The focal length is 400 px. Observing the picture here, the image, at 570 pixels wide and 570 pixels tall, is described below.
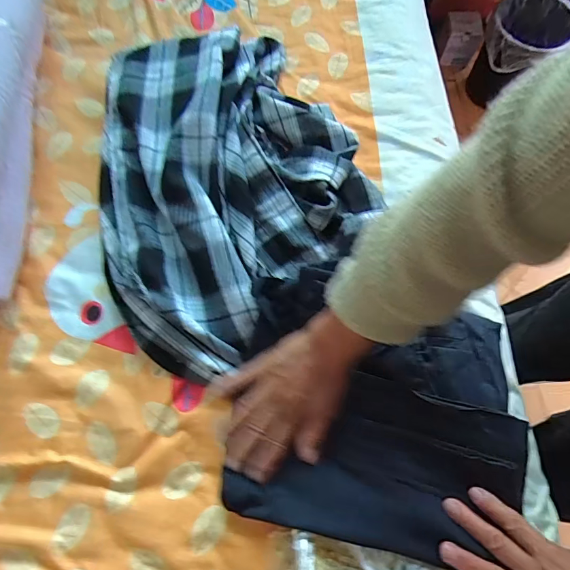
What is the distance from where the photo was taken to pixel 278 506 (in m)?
0.397

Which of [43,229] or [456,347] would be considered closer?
[456,347]

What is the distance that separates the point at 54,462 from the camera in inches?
17.15

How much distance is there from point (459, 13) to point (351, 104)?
1084mm

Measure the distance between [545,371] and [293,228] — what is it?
46.1 cm

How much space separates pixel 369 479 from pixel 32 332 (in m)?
0.430

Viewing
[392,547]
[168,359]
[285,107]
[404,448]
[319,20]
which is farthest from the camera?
[319,20]

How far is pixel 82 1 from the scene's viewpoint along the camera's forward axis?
0.711 metres

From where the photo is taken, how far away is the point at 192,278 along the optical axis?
0.485 m

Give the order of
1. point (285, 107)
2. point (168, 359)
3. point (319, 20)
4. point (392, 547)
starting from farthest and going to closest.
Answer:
point (319, 20), point (285, 107), point (168, 359), point (392, 547)

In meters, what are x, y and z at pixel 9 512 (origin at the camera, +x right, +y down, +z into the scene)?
(-0.296, 0.244, 0.425)

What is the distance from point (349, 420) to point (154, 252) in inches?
11.70

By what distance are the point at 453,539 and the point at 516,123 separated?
0.366 metres

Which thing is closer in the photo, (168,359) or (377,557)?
(377,557)

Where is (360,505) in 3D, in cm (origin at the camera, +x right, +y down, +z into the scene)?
(7.4, 21.6, 38.8)

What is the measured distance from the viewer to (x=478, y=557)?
36.0cm

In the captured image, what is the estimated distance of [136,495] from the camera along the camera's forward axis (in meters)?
0.431

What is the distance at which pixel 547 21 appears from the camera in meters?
1.150

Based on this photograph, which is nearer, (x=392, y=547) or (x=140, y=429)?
(x=392, y=547)

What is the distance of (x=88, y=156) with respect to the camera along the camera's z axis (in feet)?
1.874

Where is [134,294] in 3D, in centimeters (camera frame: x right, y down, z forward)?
(-17.8, 1.2, 46.8)

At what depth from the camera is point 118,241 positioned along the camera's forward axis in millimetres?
499

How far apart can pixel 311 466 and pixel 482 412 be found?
0.187 meters
